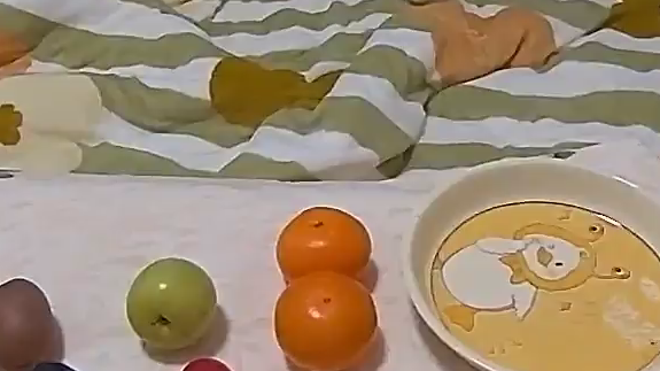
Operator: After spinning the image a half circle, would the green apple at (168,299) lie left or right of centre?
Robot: right
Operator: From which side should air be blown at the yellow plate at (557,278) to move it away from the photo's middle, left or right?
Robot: left
